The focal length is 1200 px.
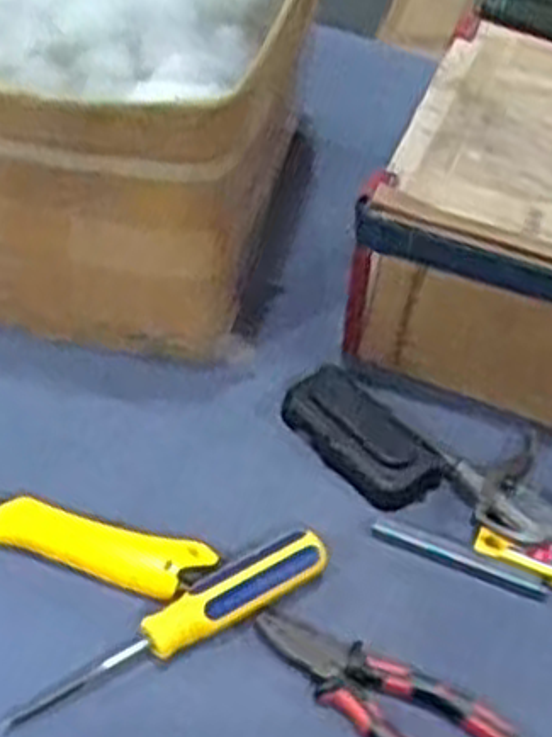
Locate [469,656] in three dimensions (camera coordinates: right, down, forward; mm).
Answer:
(108, 160, 654)

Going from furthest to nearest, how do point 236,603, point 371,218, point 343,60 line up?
point 343,60 > point 371,218 > point 236,603

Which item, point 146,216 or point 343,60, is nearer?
point 146,216

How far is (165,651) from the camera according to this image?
2.099ft

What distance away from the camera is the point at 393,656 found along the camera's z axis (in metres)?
0.65

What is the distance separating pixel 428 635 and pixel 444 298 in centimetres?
21.1

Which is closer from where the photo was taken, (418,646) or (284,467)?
(418,646)

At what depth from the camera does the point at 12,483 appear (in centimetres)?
73.9

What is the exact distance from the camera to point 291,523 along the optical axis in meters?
0.72

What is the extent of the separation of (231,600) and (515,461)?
207mm

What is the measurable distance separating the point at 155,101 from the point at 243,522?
0.817ft

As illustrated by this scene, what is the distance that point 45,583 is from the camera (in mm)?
678

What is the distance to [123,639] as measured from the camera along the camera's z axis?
0.65 m

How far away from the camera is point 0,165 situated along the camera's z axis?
709 millimetres

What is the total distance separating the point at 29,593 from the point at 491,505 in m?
0.28

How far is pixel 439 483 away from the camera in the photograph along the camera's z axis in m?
0.73

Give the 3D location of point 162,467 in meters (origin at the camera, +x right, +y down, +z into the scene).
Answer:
(-0.072, 0.063, 0.750)

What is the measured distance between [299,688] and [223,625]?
0.05 m

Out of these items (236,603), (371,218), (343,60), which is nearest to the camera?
(236,603)

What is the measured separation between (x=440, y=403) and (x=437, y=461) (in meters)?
0.06

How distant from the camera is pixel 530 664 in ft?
2.15

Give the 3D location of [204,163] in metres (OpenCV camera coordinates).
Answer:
(-0.039, -0.110, 0.674)

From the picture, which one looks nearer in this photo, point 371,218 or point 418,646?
point 418,646
